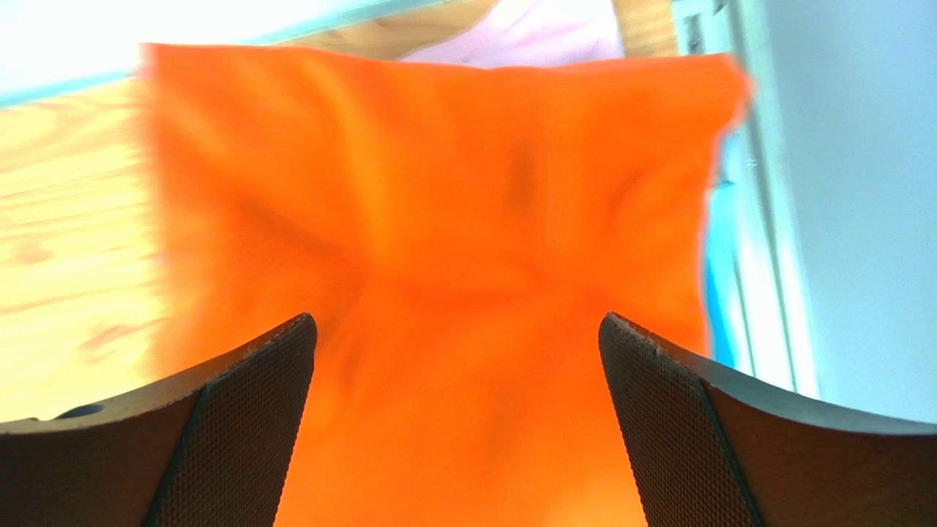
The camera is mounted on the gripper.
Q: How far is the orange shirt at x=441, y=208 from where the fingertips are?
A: Approximately 12.0 centimetres.
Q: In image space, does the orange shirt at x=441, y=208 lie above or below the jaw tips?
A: Above.
